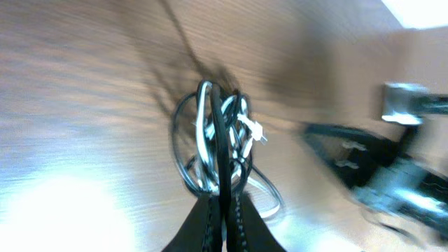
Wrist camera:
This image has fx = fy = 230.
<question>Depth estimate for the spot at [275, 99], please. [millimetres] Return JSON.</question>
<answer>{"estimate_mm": 367}</answer>
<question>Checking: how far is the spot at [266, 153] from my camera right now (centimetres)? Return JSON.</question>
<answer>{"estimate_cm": 37.3}</answer>
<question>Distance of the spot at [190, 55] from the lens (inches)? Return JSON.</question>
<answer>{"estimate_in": 10.1}</answer>
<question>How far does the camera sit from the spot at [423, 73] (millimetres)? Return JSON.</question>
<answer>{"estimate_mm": 735}</answer>
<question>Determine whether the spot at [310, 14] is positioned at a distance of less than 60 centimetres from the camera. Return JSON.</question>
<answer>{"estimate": true}</answer>
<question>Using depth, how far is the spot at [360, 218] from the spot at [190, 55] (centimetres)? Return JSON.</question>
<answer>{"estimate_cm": 80.9}</answer>
